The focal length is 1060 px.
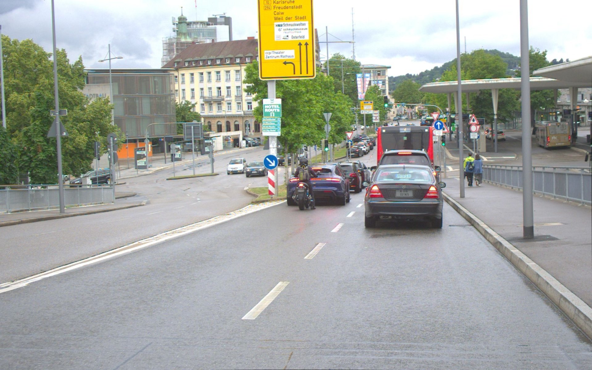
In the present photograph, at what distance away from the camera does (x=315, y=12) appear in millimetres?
42948

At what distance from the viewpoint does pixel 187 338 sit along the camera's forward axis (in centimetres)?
881

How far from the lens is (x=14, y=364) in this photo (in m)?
7.63

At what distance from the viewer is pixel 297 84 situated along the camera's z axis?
52.1 meters

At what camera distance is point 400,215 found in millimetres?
22463

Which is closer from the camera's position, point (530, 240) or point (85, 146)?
point (530, 240)

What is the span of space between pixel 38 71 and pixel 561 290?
65865 millimetres

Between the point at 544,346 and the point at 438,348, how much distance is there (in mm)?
950

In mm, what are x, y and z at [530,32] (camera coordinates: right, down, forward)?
(3793, -2371, 16962)

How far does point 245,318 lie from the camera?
10075 mm

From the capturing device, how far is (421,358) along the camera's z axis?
26.4ft

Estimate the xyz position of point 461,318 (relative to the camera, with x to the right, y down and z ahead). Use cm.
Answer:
(160, 131, 1014)

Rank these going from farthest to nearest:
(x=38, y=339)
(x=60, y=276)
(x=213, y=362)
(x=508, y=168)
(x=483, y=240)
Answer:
(x=508, y=168) > (x=483, y=240) > (x=60, y=276) > (x=38, y=339) > (x=213, y=362)

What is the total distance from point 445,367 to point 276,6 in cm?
3629

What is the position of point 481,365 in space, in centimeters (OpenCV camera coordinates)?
(139, 136, 784)

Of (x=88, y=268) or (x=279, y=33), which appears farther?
(x=279, y=33)

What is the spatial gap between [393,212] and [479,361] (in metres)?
14.3

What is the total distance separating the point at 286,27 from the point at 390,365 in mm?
36045

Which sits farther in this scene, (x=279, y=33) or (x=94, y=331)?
(x=279, y=33)

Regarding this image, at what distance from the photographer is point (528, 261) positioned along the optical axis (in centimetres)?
1452

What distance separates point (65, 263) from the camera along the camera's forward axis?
15454 millimetres

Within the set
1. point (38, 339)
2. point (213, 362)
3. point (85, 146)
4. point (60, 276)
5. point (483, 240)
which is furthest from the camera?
point (85, 146)

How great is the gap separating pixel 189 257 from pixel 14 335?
709cm
